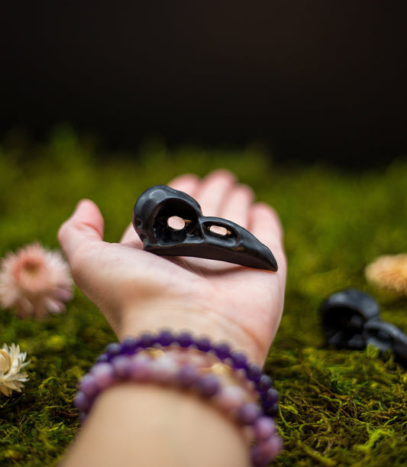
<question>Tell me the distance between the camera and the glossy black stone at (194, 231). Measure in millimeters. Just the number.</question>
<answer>321</answer>
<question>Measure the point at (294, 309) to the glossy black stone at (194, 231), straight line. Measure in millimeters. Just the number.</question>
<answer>106</answer>
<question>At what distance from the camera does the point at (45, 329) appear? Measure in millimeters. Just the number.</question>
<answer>374</answer>
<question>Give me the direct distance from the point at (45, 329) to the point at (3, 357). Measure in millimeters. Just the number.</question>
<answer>68</answer>
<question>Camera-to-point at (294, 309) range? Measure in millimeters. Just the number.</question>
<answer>404</answer>
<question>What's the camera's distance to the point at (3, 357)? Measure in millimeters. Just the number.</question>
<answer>306</answer>
